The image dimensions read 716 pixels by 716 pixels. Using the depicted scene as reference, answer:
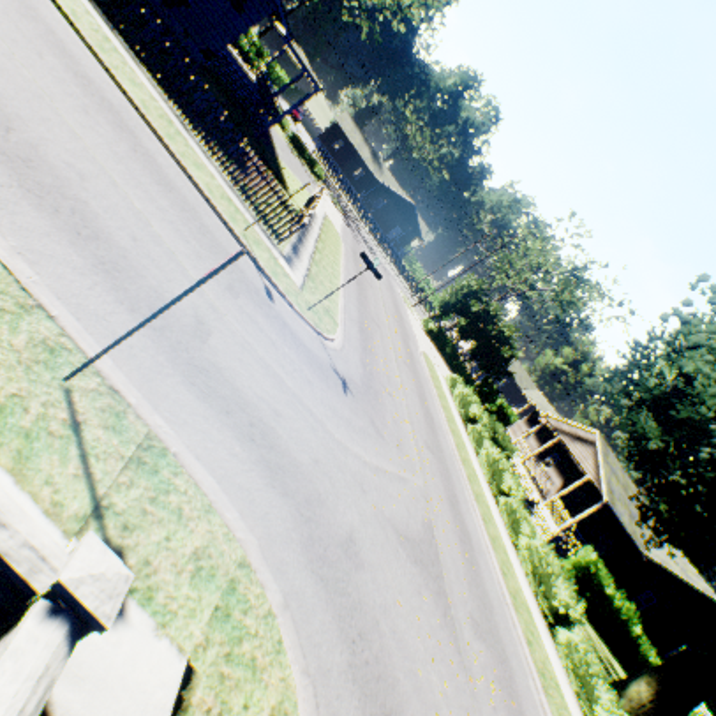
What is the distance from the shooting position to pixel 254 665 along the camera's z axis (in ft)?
20.5

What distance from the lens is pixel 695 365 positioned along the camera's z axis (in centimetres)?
1953

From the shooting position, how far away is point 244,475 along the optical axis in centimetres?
834

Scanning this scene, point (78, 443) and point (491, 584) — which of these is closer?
point (78, 443)

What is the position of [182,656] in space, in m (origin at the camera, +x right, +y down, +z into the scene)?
(-1.55, 2.59, 5.46)

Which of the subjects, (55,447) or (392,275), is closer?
(55,447)

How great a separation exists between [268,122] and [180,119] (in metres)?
14.0

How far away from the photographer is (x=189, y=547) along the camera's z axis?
6326mm

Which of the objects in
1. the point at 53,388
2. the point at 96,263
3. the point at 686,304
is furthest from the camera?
the point at 686,304

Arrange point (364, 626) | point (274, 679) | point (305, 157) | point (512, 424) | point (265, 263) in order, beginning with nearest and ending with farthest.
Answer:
point (274, 679), point (364, 626), point (265, 263), point (305, 157), point (512, 424)

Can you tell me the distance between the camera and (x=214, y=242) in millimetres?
13081

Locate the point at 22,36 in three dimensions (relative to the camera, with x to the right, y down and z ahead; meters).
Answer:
(-6.34, -6.08, 9.97)

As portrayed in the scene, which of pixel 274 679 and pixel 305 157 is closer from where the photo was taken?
pixel 274 679

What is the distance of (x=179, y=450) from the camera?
7.29 metres

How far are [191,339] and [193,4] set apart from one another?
18.2m

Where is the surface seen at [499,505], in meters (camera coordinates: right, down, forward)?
(6.49, 6.50, 26.85)

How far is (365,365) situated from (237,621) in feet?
46.1

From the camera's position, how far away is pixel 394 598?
10.6 metres

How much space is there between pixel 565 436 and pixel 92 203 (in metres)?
38.4

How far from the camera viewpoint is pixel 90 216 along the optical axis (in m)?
8.55

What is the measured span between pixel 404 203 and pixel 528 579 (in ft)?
197

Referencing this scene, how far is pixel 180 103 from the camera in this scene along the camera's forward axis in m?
18.3

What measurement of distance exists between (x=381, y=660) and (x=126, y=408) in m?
5.37
